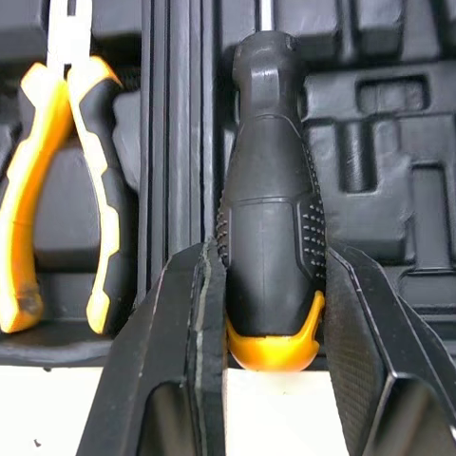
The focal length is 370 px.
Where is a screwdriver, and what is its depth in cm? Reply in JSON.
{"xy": [270, 142], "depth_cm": 9.5}
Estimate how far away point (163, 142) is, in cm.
12.4
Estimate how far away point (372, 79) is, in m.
0.14
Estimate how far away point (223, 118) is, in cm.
12.9
